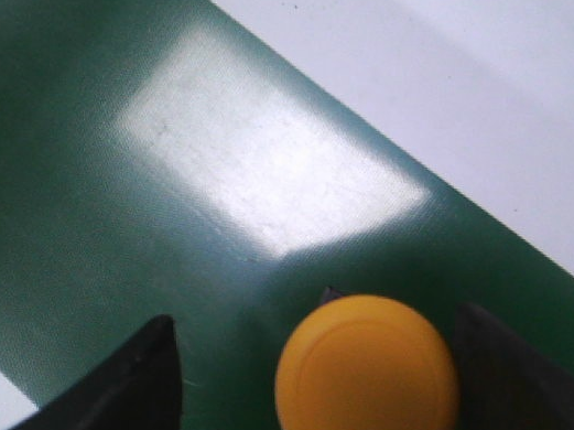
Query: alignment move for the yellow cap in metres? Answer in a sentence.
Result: Adjust 0.008m to the right and 0.001m down.
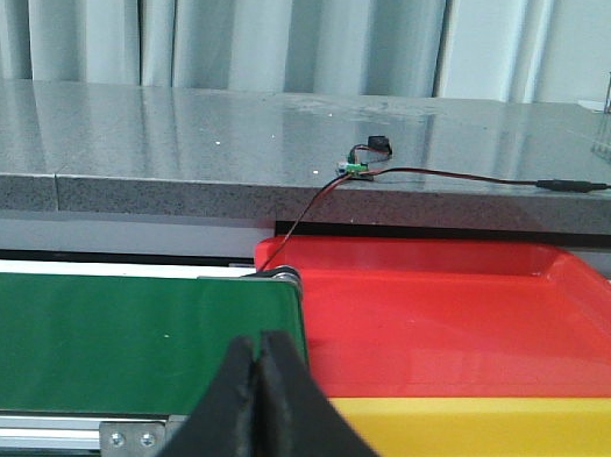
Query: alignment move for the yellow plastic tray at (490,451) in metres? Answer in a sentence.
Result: Adjust 0.142m to the right and 0.188m down.
